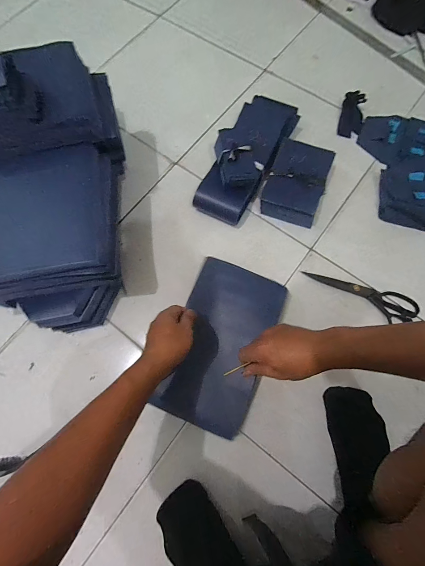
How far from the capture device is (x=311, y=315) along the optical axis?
562 mm

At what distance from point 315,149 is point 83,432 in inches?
26.89

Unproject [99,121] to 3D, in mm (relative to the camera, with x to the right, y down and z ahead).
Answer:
(-209, -298, 490)

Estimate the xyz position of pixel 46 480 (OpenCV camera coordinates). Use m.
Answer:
(-0.138, 0.164, 0.220)

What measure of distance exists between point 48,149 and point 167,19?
2.289ft

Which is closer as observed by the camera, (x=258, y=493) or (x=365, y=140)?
(x=258, y=493)

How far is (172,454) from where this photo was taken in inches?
19.42

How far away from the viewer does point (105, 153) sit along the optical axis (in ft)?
1.651

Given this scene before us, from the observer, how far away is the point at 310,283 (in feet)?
1.887

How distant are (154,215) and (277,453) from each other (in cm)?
56.7

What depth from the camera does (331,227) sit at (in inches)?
24.15

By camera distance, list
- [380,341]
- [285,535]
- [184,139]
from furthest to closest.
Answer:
[184,139] → [285,535] → [380,341]

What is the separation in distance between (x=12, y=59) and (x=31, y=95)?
0.148 ft

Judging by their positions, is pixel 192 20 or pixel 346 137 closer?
pixel 346 137

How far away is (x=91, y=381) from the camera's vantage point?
1.773 ft

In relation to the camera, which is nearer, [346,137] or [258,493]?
[258,493]

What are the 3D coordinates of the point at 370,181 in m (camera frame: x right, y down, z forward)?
(0.382, -0.246, 0.643)

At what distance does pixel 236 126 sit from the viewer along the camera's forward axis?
632mm

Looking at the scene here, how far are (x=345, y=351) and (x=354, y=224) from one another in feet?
1.303

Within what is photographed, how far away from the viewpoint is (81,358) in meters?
0.557

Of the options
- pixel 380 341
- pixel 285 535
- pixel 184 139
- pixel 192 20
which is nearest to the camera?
pixel 380 341

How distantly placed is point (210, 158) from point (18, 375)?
64.7 cm

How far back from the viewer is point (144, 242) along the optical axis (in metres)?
0.618
